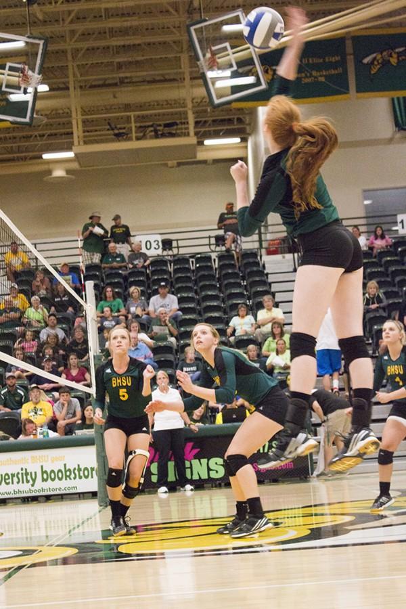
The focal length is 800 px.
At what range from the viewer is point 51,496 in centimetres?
1227

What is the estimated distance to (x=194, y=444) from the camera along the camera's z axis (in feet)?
39.2

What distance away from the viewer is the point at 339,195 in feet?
72.1

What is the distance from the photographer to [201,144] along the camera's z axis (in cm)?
2895

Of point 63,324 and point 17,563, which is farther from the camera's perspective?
point 63,324

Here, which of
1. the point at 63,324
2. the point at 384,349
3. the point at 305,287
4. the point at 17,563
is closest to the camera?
the point at 305,287

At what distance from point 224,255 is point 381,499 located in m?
12.0

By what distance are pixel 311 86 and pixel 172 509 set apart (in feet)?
36.2

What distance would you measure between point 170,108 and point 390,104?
292 inches

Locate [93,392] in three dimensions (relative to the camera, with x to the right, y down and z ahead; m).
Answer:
(-1.19, 0.95, 8.73)

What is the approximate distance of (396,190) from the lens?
22828mm

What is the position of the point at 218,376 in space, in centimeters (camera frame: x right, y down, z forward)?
(12, 53, 594)

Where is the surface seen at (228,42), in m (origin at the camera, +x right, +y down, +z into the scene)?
(0.48, -4.90, 15.06)

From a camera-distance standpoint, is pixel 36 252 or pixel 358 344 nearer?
pixel 358 344

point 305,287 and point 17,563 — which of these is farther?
point 17,563

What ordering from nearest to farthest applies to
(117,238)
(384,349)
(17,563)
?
(17,563), (384,349), (117,238)

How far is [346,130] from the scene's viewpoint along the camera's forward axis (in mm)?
21344

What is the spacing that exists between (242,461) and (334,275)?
2.60m

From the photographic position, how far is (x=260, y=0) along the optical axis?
64.5 feet

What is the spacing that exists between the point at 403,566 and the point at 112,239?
52.8 feet

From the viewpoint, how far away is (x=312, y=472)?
12.1m

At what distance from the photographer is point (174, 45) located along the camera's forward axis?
21.5m

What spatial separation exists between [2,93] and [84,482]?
26.1 ft
